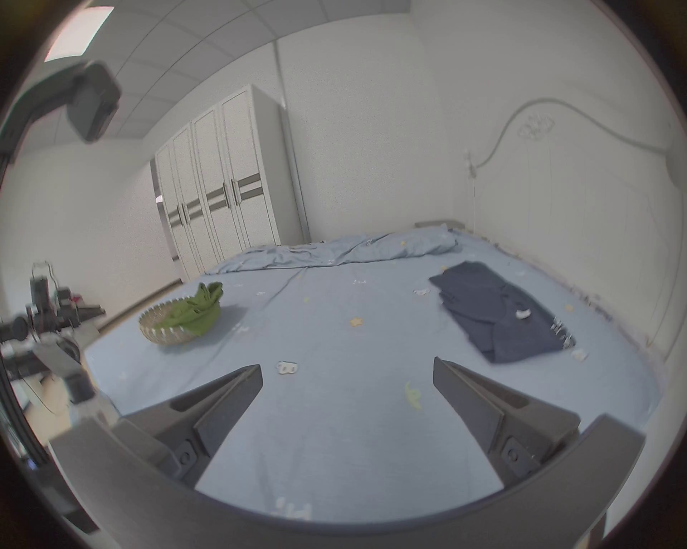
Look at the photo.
If you measured straight from the spot at pixel (x=290, y=321) to the spot at pixel (x=404, y=433) with a ruler, what would you get (m)?
0.39 meters or so.
Given the spot at pixel (x=273, y=192) and the spot at pixel (x=404, y=433), return the one farther from the camera.
The spot at pixel (x=273, y=192), by depth.
Could you check if the spot at pixel (x=444, y=186) is closer to the camera than 0.67 meters?
No.
Determine the distance from the spot at pixel (x=246, y=178) to the spot at pixel (x=316, y=119). Give it in m.
Just about 0.96 meters.
1 meter — is the spot at pixel (x=251, y=238) closer than that to the camera?
No.
Where along the depth axis is the spot at pixel (x=316, y=119), counting from the camera (m)?
1.54 meters from the camera.
From where the camera stands, is the spot at pixel (x=290, y=321) or the spot at pixel (x=246, y=178) closer?
The nearer one is the spot at pixel (x=290, y=321).
